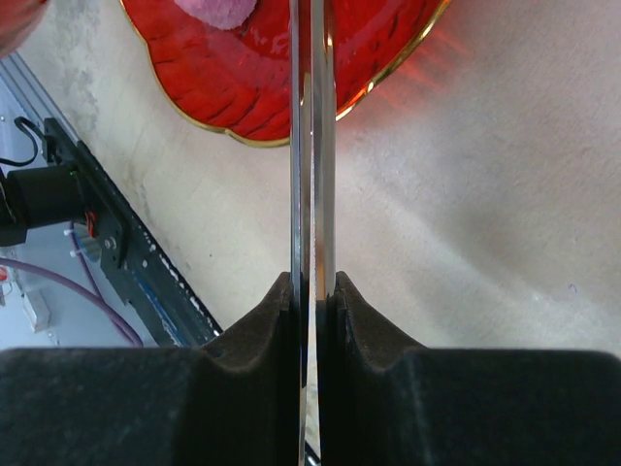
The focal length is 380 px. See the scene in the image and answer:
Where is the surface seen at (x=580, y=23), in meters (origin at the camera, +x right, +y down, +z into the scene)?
(0.085, -0.069, 0.121)

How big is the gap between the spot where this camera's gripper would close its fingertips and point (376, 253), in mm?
59

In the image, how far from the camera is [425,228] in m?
0.18

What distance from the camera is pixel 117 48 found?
12.45 inches

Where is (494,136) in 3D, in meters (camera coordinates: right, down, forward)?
(0.069, -0.040, 0.147)

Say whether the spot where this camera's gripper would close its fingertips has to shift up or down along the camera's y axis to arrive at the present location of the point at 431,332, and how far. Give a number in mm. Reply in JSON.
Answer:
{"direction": "down", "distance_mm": 31}

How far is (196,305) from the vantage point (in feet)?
1.12

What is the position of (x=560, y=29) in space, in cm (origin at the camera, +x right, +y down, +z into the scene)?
(8.1, -6.9, 12.5)

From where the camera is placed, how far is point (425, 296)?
18.7 centimetres

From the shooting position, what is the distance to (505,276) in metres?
0.16

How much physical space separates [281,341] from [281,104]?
5.56 inches

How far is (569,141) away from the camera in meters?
0.13

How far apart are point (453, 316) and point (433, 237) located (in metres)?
0.04

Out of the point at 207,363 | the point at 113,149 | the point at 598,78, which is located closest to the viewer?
the point at 207,363

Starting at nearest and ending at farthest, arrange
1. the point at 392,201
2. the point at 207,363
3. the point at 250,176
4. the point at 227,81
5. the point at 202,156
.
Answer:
the point at 207,363 → the point at 392,201 → the point at 227,81 → the point at 250,176 → the point at 202,156

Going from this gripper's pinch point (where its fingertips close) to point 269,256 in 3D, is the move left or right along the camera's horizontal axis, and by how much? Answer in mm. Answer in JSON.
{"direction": "left", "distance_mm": 31}

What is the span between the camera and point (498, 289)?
16.2 centimetres

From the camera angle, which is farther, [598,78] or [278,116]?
[278,116]

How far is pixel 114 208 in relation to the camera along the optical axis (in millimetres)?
392

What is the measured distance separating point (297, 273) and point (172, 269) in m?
0.28

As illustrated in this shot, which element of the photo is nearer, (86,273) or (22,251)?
(86,273)

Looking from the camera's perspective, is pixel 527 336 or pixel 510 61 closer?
pixel 510 61

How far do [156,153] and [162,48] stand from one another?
4.50 inches

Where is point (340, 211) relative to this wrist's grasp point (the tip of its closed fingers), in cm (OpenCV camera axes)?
(1.4, -3.0, 5.8)

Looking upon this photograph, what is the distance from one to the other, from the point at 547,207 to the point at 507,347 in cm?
6.4

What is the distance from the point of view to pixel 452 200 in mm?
165

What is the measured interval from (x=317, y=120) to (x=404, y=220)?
9.5 cm
